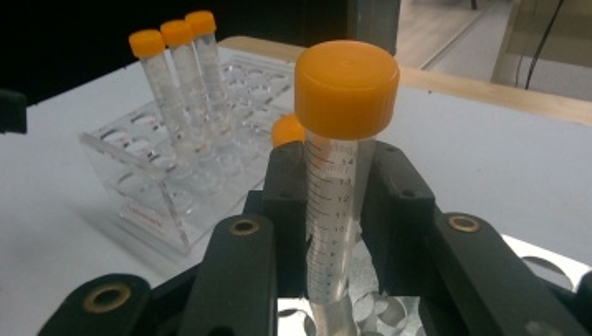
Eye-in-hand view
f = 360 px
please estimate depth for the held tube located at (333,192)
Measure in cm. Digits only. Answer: 7.6
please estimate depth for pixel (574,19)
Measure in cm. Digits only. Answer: 117.9
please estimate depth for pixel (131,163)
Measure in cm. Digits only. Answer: 21.4
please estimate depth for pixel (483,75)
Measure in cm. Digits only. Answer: 199.9
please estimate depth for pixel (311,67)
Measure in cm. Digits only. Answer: 6.2
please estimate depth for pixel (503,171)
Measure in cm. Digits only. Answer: 29.4
